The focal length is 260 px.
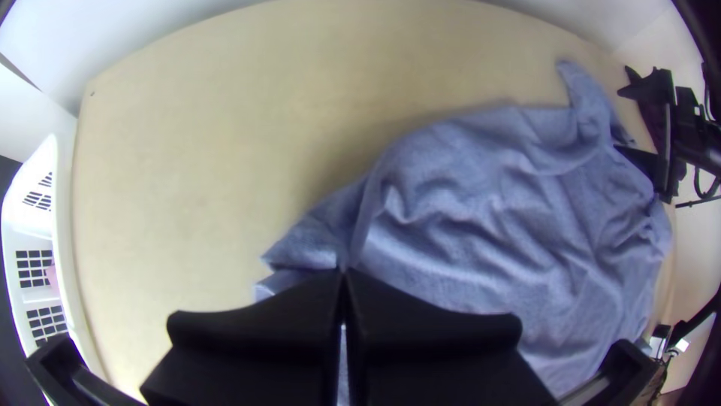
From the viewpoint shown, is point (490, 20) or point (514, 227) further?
point (490, 20)

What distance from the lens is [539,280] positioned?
0.559 ft

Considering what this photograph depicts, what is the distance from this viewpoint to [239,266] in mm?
163

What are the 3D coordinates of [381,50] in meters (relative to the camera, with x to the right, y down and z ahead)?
(0.033, -0.132, 0.187)

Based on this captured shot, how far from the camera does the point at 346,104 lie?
0.179m

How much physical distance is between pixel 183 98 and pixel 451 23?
264 mm

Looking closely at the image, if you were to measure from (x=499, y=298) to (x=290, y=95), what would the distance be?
0.225m

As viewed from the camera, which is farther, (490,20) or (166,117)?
(490,20)

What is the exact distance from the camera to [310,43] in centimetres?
18.5

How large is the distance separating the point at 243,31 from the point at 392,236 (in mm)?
218

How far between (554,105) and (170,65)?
397mm

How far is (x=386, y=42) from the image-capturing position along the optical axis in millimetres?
188

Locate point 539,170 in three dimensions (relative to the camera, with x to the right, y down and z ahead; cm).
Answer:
(17.1, -3.3, 17.6)

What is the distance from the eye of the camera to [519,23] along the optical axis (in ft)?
0.685

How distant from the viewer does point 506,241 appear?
172mm

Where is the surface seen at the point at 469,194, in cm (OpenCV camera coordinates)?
(9.0, -1.0, 16.8)

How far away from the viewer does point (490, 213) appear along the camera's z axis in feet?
0.560

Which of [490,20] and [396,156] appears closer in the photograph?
[396,156]

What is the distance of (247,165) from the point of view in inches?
6.74

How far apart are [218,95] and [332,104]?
9.2cm

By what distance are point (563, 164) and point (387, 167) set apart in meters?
0.179
